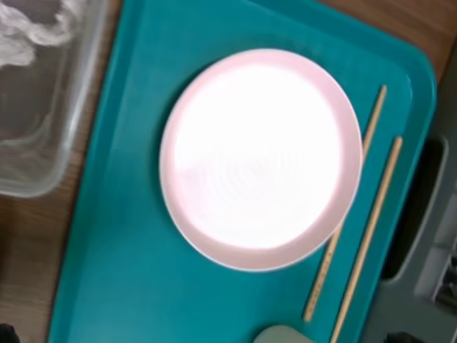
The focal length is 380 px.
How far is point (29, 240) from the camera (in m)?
0.300
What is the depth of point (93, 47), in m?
0.191
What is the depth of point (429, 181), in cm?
36.8
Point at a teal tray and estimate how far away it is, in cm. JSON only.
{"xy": [160, 314], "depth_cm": 34.1}
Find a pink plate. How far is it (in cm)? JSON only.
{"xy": [261, 153], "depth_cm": 33.5}
